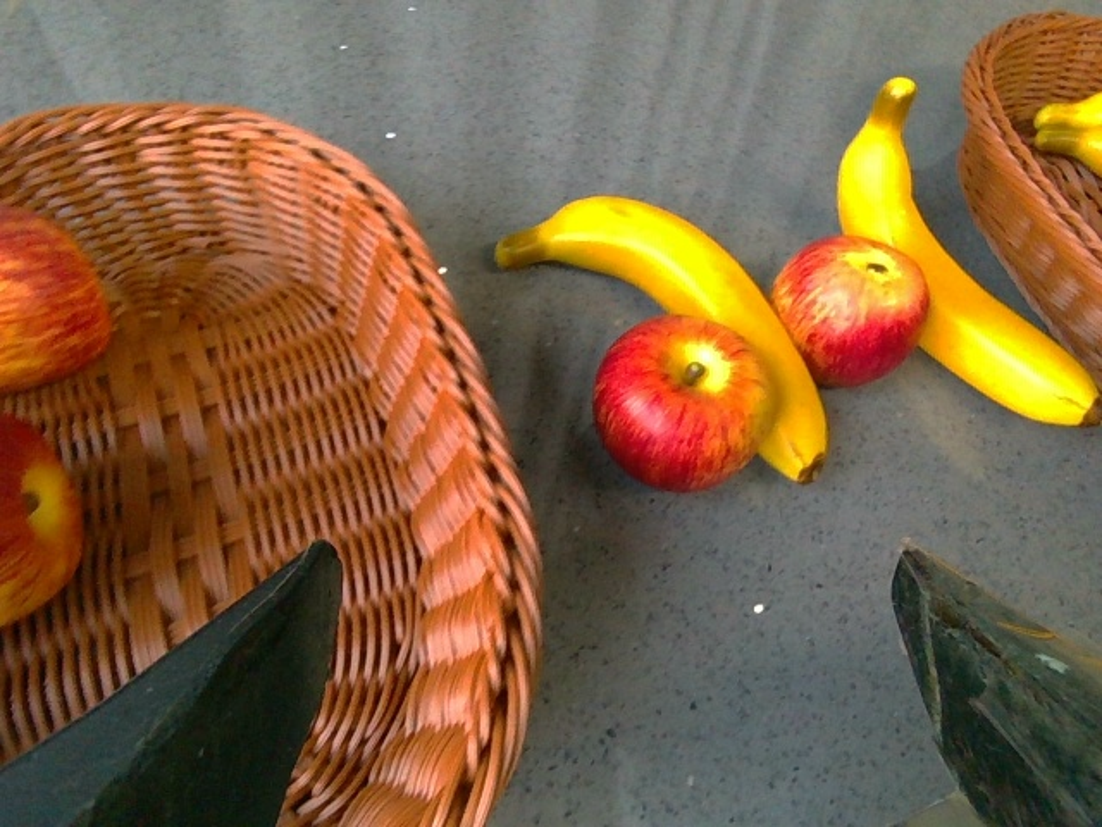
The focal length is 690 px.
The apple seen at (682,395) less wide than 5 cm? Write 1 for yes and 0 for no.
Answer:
0
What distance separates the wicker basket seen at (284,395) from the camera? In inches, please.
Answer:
11.2 in from the camera.
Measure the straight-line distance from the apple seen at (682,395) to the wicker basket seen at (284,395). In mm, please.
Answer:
It comes to 162 mm.
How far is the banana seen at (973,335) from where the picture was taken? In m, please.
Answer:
The camera is 0.333 m from the banana seen at (973,335).
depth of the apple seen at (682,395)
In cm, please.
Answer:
Roughly 25.5 cm.
